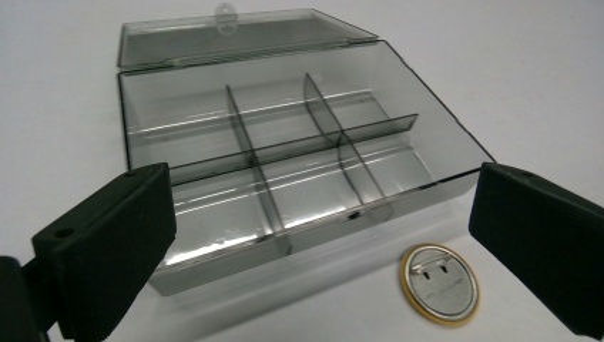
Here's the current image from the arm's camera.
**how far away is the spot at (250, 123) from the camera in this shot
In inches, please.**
About 8.6 in.

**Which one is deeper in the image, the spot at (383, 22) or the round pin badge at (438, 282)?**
The spot at (383, 22), by depth.

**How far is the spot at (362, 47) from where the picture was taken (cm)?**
Approximately 22.9 cm.

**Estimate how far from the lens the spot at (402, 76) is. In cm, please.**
The spot at (402, 76) sits about 21.7 cm away.

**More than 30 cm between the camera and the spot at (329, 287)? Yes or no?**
No.

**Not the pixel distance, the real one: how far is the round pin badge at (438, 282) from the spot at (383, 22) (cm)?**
The distance is about 27.7 cm.

